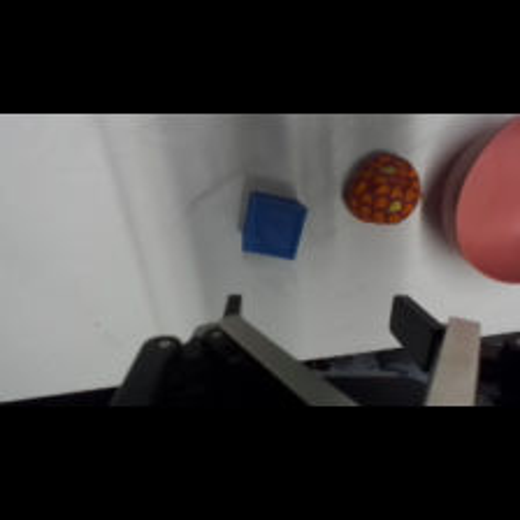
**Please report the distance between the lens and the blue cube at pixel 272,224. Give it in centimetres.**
28.0 centimetres

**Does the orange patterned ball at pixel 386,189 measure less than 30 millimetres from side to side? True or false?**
false

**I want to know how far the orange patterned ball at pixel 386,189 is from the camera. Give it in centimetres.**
27.1 centimetres

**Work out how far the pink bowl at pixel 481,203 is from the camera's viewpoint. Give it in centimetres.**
32.7 centimetres

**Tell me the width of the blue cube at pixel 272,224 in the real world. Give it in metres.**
0.054 metres

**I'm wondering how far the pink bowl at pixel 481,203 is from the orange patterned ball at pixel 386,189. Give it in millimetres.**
147 millimetres

